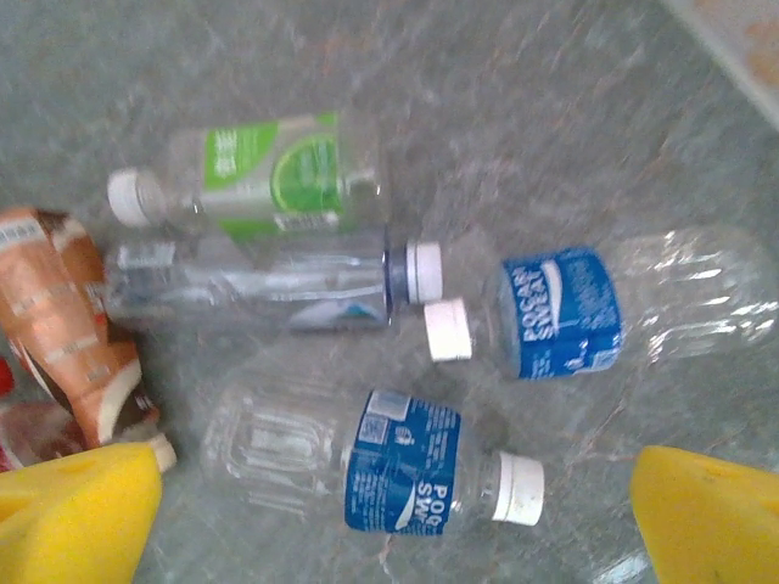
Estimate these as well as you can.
Input: Does the distance from the fingertips to the crumpled orange-brown bottle at 61,316, in a straight line, come to more than 0.42 m? Answer in JSON.
Output: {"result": false}
Input: Horizontally in the image, which side of the green-labelled bottle at 274,183 is the gripper on? Answer in JSON.
Output: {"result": "right"}
Input: For moving the green-labelled bottle at 274,183 to the crumpled orange-brown bottle at 61,316, state the direction in the image: up or down. Answer in JSON.
Output: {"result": "down"}
Input: Would a 0.4 m forward shift leave the gripper's fingertips short of the green-labelled bottle at 274,183? Answer in JSON.
Output: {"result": false}
